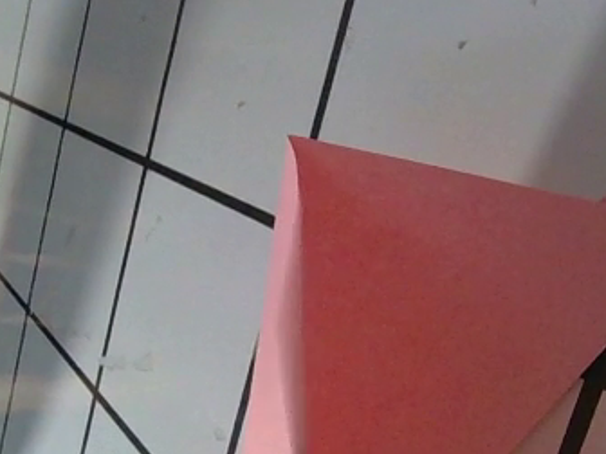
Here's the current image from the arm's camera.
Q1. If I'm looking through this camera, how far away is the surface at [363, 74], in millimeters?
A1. 191 millimeters.

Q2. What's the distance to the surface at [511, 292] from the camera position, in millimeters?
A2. 137 millimeters.

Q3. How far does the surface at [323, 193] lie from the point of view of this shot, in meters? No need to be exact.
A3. 0.14 meters.

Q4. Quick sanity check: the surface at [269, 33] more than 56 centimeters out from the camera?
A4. No.

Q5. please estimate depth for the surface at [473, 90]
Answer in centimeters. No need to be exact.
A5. 16 centimeters.

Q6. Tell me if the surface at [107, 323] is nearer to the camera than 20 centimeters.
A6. No.

